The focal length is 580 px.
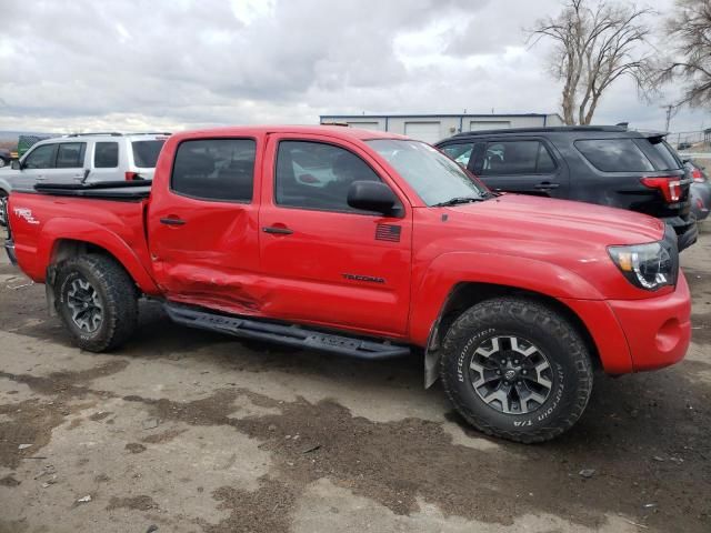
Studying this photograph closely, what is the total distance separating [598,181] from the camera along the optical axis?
6191 mm

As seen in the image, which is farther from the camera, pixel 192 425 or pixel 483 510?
pixel 192 425

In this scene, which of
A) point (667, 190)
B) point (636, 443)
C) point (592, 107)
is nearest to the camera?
point (636, 443)

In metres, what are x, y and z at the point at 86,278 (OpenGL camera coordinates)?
(-2.17, -0.09, -4.71)

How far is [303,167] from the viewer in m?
3.96

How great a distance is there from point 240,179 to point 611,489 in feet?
9.79

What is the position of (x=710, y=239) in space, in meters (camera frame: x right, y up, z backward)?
(6.47, 0.50, -10.65)

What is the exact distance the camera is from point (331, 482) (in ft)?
9.80

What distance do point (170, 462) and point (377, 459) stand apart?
1.12 meters

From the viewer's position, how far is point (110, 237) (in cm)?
464

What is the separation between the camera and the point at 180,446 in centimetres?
333

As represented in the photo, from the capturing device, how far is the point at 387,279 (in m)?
3.58

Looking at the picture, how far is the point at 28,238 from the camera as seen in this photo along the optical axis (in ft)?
16.6

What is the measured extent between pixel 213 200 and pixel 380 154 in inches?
50.3

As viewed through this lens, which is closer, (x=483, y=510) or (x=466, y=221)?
(x=483, y=510)

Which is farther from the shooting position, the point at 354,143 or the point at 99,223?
the point at 99,223

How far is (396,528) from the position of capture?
262cm

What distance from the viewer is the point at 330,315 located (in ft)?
12.6

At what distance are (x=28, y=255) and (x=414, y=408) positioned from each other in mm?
3614

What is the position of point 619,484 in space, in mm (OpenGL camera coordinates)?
(1350, -1117, -2988)

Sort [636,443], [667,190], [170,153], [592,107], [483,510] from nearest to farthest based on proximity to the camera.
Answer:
[483,510] < [636,443] < [170,153] < [667,190] < [592,107]

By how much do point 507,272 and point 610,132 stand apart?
4.04 meters

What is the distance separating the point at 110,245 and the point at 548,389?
3.44 m
